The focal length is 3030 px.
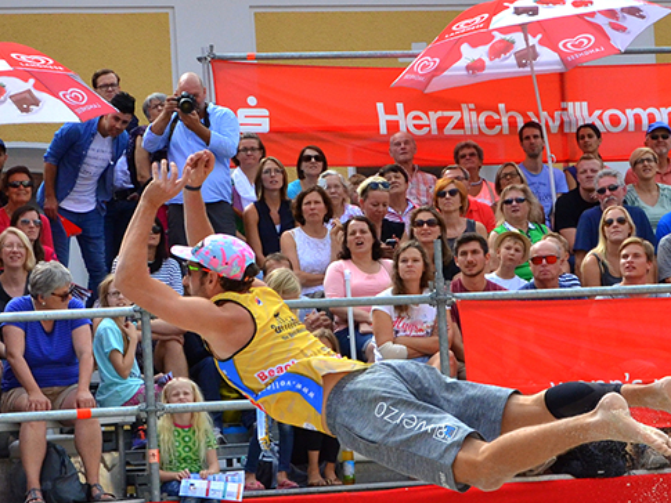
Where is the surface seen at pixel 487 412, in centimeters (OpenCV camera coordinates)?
(64, 68, 1277)

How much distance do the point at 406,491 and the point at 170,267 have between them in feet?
11.2

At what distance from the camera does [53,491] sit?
16410 mm

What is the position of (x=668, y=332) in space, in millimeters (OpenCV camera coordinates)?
(1861, 452, 16981)

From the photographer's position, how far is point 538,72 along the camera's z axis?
2555 cm

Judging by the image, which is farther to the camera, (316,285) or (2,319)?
(316,285)

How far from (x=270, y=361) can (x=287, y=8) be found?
70.3 feet

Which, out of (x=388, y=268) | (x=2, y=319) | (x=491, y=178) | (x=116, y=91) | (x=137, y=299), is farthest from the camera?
(x=491, y=178)

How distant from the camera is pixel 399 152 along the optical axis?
23761 mm

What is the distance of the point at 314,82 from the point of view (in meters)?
25.4

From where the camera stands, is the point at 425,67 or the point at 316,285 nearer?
the point at 316,285

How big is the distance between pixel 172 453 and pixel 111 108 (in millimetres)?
4854

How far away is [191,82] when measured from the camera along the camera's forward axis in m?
20.6

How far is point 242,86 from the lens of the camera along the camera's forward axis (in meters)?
25.0

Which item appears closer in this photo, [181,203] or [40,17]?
[181,203]

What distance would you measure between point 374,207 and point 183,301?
872cm

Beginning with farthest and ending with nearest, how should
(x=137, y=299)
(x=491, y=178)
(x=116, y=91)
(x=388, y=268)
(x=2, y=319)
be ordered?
(x=491, y=178), (x=116, y=91), (x=388, y=268), (x=2, y=319), (x=137, y=299)

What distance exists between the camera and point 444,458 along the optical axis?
11833 mm

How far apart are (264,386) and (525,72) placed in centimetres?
1270

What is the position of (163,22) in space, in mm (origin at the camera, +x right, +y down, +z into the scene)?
(-1880, -2509, 33243)

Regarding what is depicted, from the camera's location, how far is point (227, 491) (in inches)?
635

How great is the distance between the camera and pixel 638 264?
17.7m

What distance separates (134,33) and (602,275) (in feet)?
49.4
